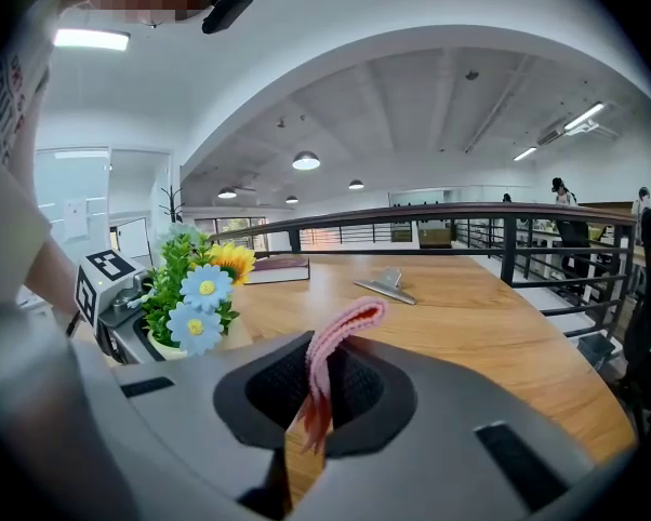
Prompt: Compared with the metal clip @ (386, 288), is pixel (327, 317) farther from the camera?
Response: no

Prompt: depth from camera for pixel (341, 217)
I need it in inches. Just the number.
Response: 35.5

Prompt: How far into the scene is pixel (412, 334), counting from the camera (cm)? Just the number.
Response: 22.3

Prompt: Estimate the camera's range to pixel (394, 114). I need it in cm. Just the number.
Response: 287.4

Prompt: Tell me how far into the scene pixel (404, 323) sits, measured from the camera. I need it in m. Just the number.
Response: 0.252

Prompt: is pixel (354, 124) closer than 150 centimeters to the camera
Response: no

